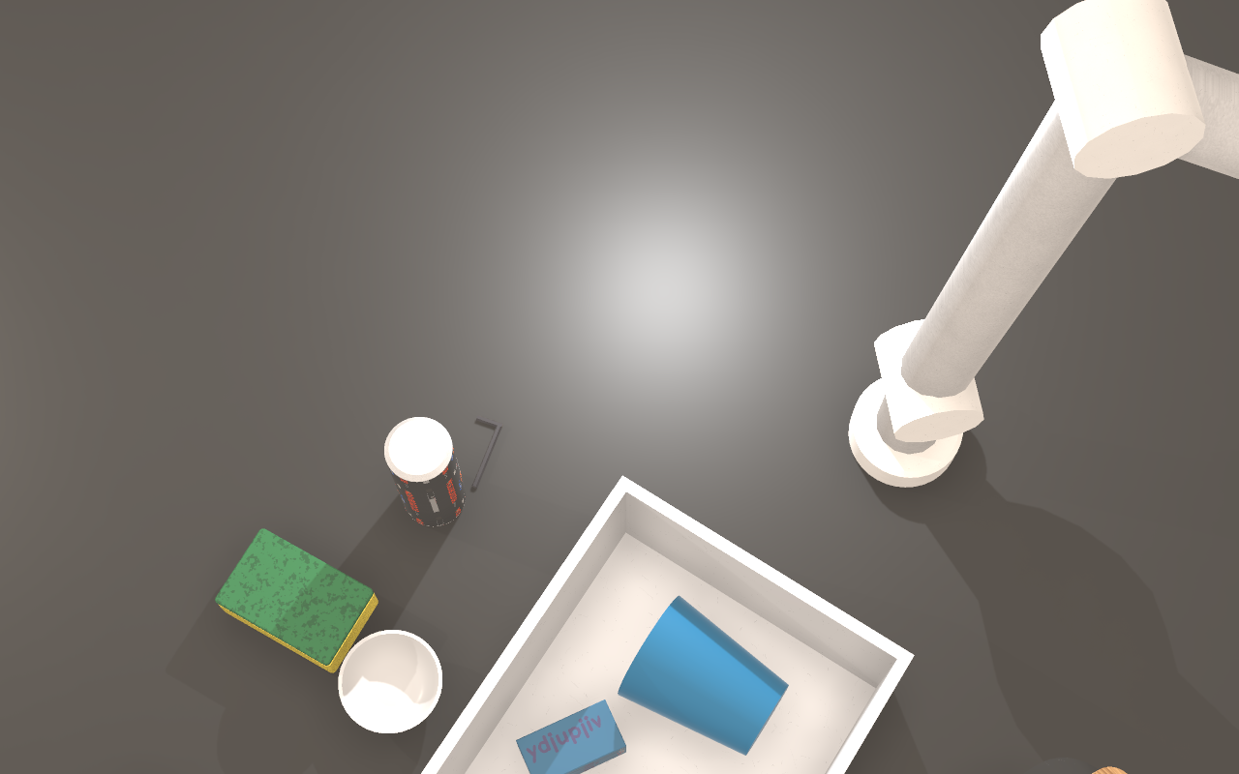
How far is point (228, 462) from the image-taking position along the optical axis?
4.892ft

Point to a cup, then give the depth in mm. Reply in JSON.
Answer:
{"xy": [703, 679], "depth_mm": 1338}

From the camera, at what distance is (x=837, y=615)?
1.32m

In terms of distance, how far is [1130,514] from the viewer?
147.5 centimetres

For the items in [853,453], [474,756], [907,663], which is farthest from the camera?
[853,453]

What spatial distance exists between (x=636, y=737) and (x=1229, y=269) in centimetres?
67.0

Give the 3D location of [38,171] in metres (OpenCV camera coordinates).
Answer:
(-0.527, -0.195, 1.588)

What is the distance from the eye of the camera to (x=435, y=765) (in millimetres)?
1284

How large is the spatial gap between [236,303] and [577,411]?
317mm

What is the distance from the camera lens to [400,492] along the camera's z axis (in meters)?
1.41

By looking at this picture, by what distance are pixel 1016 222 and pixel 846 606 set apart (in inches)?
18.56

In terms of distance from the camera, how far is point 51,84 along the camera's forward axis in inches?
63.75

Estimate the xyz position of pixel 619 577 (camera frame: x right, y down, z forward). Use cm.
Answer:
(0.0, 15.8, 145.3)

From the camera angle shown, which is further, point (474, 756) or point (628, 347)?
point (628, 347)

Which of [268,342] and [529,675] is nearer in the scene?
[529,675]

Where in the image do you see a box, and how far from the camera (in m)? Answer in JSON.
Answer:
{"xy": [573, 742], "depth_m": 1.372}

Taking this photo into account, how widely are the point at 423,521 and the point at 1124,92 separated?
73.8cm

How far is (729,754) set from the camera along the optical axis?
4.600 ft

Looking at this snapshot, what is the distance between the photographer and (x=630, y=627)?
56.62 inches
